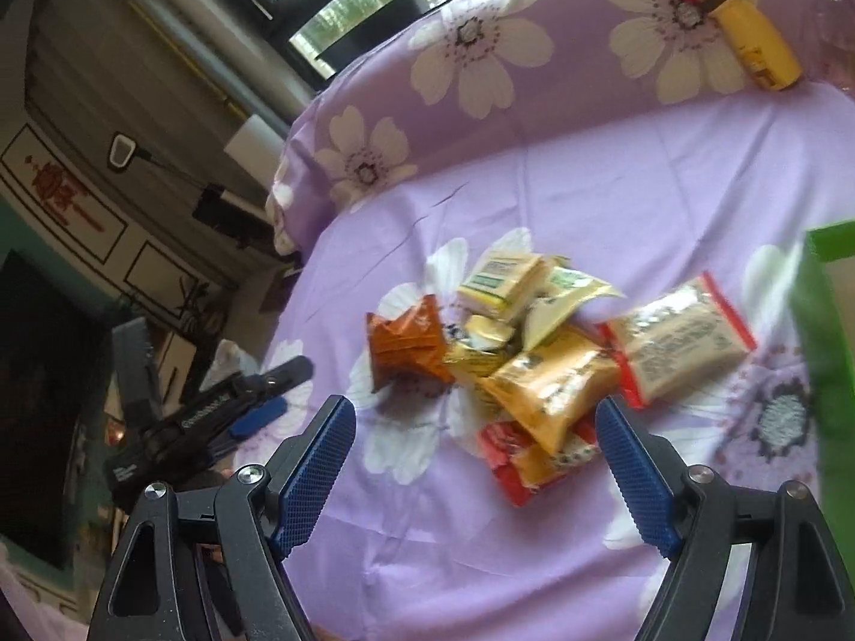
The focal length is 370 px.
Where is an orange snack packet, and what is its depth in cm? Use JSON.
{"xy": [408, 343], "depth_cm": 31.0}
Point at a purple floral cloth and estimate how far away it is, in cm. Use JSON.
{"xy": [568, 108], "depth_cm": 43.0}
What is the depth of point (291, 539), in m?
0.06
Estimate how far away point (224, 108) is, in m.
0.96
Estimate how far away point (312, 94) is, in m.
1.14
